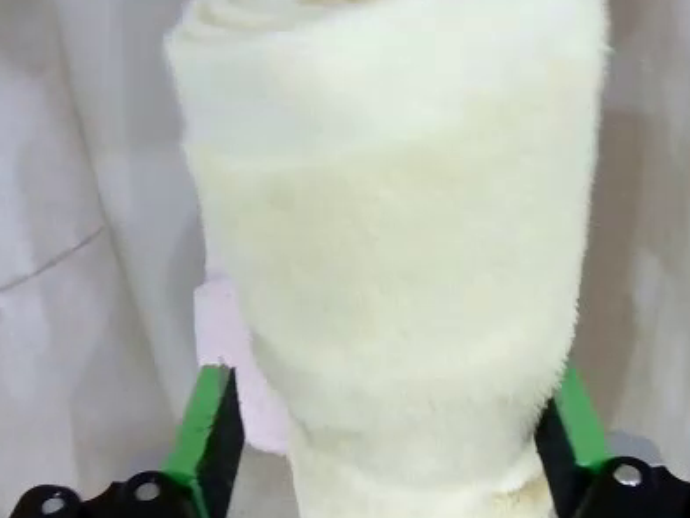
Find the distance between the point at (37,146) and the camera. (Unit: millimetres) 212
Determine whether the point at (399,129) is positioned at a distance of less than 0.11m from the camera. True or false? true
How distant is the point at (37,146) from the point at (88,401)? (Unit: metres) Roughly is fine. 0.10
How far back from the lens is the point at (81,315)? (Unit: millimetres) 239
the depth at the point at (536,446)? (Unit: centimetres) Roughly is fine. 13
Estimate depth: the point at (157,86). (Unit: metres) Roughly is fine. 0.24
